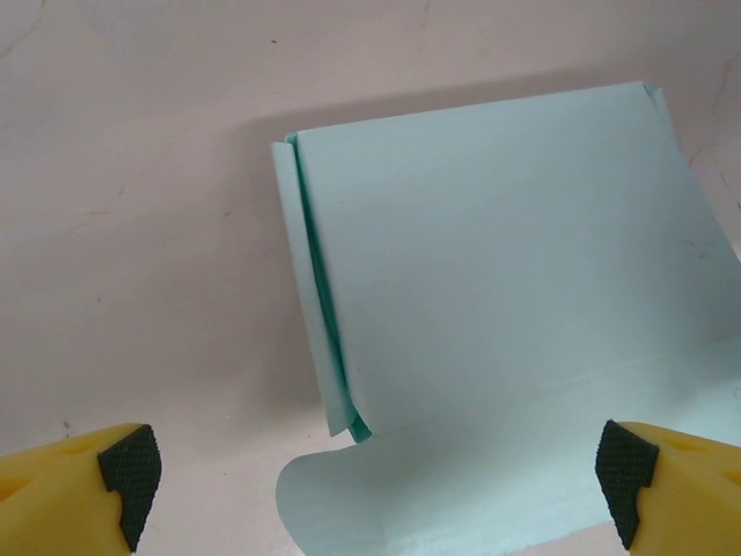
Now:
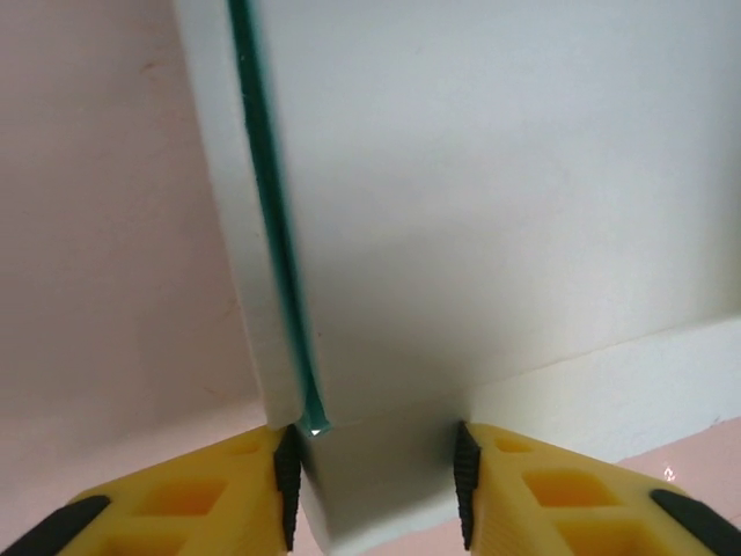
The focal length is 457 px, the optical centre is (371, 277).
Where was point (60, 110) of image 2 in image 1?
[183, 243]
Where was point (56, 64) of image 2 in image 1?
[181, 220]
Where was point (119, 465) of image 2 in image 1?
[216, 452]
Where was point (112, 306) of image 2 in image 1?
[210, 350]
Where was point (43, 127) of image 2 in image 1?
[174, 253]
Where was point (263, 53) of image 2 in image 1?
[284, 202]
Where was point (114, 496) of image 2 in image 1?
on the gripper
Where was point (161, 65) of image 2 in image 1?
[233, 213]
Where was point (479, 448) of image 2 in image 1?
on the gripper
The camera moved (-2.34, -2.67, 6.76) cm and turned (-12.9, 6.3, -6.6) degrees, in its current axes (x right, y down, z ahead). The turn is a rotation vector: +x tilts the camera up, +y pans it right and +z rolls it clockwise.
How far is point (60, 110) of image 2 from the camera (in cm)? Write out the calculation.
Match in image 1: (183, 243)
Lens distortion: small
With the camera's turn undone = (183, 243) rotated by (12.9, -6.3, 6.6) degrees = (122, 104)
Disparity in x = 122 − 60 = 62 px
Pixels from centre = 122 − 371 = -249 px
Depth = (focal length × move right − pixels from centre × move ahead) ÷ disparity = (457 × (-2.34) − (-249) × 6.76) ÷ 62 = (-1069.38 − (-1683.24)) ÷ 62 = 613.86 ÷ 62 = 9.9 cm
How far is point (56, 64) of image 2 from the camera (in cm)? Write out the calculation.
Match in image 1: (181, 220)
Lens distortion: small
With the camera's turn undone = (181, 220) rotated by (12.9, -6.3, 6.6) degrees = (120, 76)
Disparity in x = 120 − 56 = 64 px
Pixels from centre = 120 − 371 = -251 px
Depth = (focal length × move right − pixels from centre × move ahead) ÷ disparity = (457 × (-2.34) − (-251) × 6.76) ÷ 64 = (-1069.38 − (-1696.76)) ÷ 64 = 627.38 ÷ 64 = 9.8 cm
